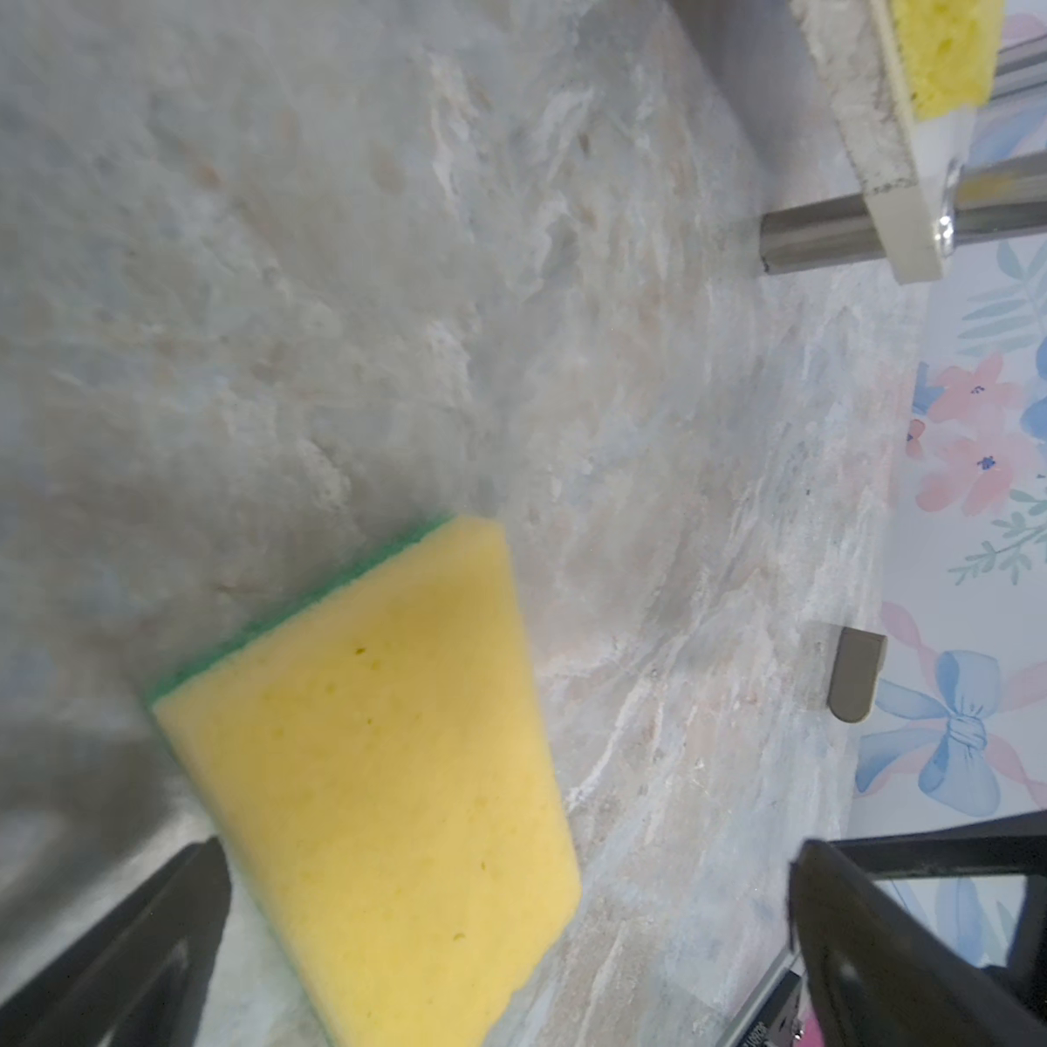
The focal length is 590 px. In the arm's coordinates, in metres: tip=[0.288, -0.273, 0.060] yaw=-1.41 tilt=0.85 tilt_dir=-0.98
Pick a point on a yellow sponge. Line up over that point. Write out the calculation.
Yellow sponge: pixel (935, 45)
Spot straight below the gripper: (390, 801)
Gap right in the picture ≈ 0.120 m
Gap up in the picture ≈ 0.152 m
Picture right, in the arm's axes = (cos(yaw), sin(yaw)) = (cos(-1.41), sin(-1.41)) = (0.160, -0.987)
Picture up, in the arm's axes = (-sin(yaw), cos(yaw)) = (0.987, 0.160)
Move = gap right × picture right + gap up × picture up = 0.120 × (0.160, -0.987) + 0.152 × (0.987, 0.160) = (0.169, -0.094) m
New position = tip + move = (0.288, -0.273) + (0.169, -0.094) = (0.457, -0.367) m
Distance to move = √(0.169² + (-0.094)²) = 0.193 m
Lined up before the move (within 0.02 m)? 0.193 ≥ 0.02, so no
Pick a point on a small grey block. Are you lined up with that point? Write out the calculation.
Small grey block: pixel (860, 656)
Spot straight below the gripper: (390, 801)
Gap right in the picture ≈ 0.427 m
Gap up in the picture ≈ -0.082 m (measured in the arm's xy plane; from this camera angle, the point appears above the landing spot)
Picture right, in the arm's axes = (cos(yaw), sin(yaw)) = (cos(-1.41), sin(-1.41)) = (0.160, -0.987)
Picture up, in the arm's axes = (-sin(yaw), cos(yaw)) = (0.987, 0.160)
Move = gap right × picture right + gap up × picture up = 0.427 × (0.160, -0.987) + (-0.082) × (0.987, 0.160) = (-0.013, -0.435) m
New position = tip + move = (0.288, -0.273) + (-0.013, -0.435) = (0.275, -0.708) m
Distance to move = √((-0.013)² + (-0.435)²) = 0.435 m
Lined up (within 0.02 m)? 0.435 ≥ 0.02, so no
